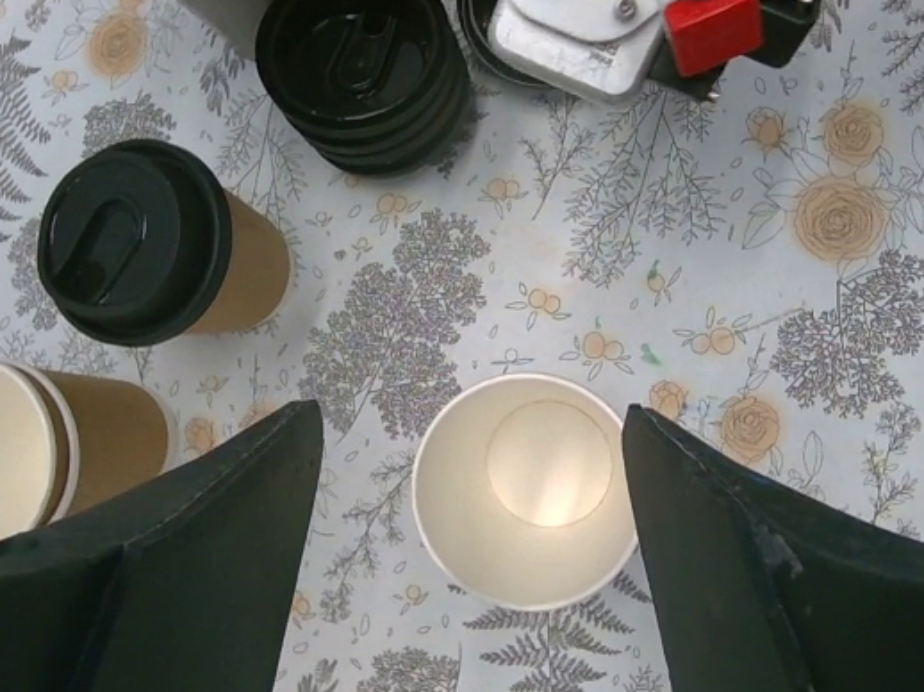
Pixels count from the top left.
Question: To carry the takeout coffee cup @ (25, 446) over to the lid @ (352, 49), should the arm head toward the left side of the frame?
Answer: no

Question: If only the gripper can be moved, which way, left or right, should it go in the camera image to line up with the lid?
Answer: left

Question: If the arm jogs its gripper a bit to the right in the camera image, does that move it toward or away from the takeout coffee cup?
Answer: away from

